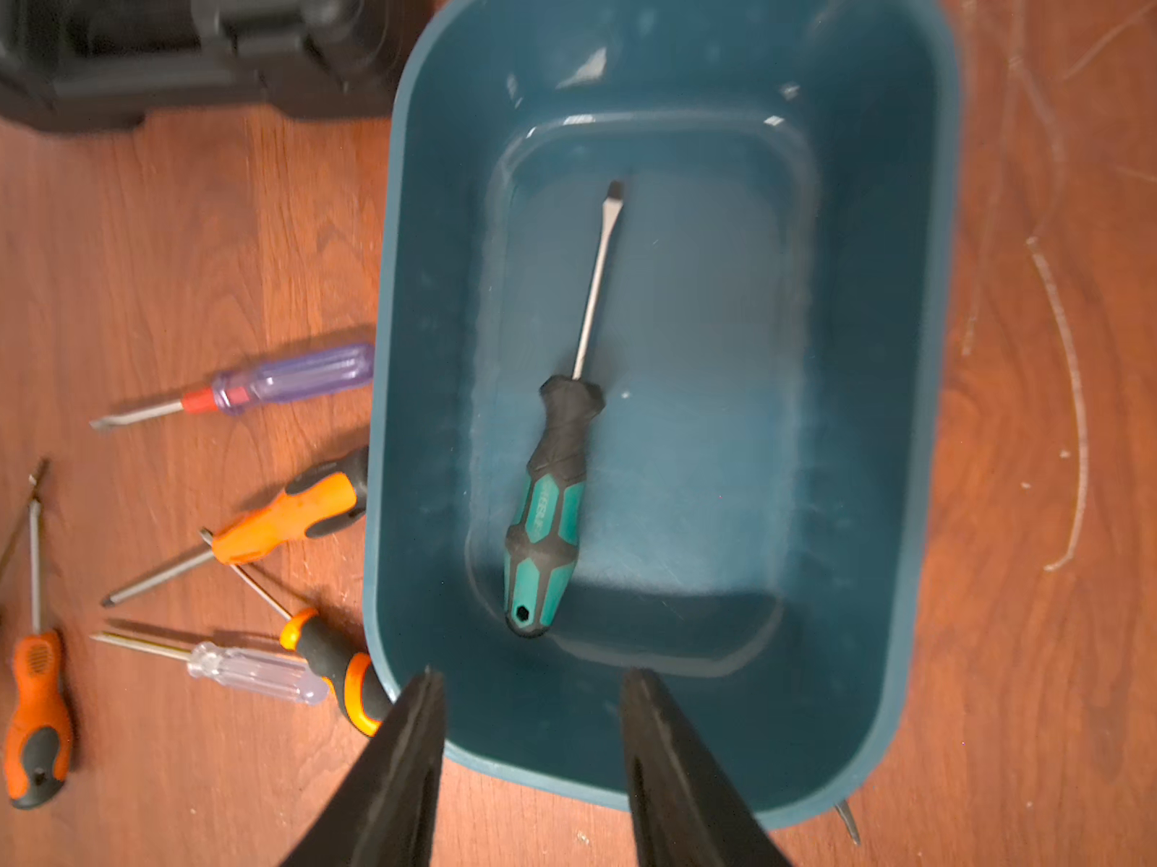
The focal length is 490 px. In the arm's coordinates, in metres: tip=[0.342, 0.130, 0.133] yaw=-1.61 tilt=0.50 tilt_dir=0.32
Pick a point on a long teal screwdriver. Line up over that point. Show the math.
Long teal screwdriver: at (543, 534)
Where the gripper would land: (597, 555)
Gap right in the picture ≈ -0.019 m
Gap up in the picture ≈ 0.012 m
Picture right, in the arm's axes = (cos(yaw), sin(yaw)) = (cos(-1.61), sin(-1.61)) = (-0.039, -0.999)
Picture up, in the arm's axes = (-sin(yaw), cos(yaw)) = (0.999, -0.039)
Move = gap right * picture right + gap up * picture up = -0.019 * (-0.039, -0.999) + 0.012 * (0.999, -0.039) = (0.013, 0.019) m
Target = tip + move = (0.342, 0.130) + (0.013, 0.019) = (0.355, 0.149) m
Distance to move = sqrt(0.013^2 + 0.019^2) = 0.023 m
Lined up to begin with (within 0.02 m)? 0.023 >= 0.02, so no
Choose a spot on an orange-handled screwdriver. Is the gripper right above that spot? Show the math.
Orange-handled screwdriver: at (42, 727)
Where the gripper would land: (597, 555)
Gap right in the picture ≈ -0.299 m
Gap up in the picture ≈ -0.103 m
Picture right, in the arm's axes = (cos(yaw), sin(yaw)) = (cos(-1.61), sin(-1.61)) = (-0.039, -0.999)
Picture up, in the arm's axes = (-sin(yaw), cos(yaw)) = (0.999, -0.039)
Move = gap right * picture right + gap up * picture up = -0.299 * (-0.039, -0.999) + (-0.103) * (0.999, -0.039) = (-0.091, 0.303) m
Target = tip + move = (0.342, 0.130) + (-0.091, 0.303) = (0.251, 0.433) m
Distance to move = sqrt((-0.091)^2 + 0.303^2) = 0.316 m
Lined up (within 0.02 m)? 0.316 >= 0.02, so no
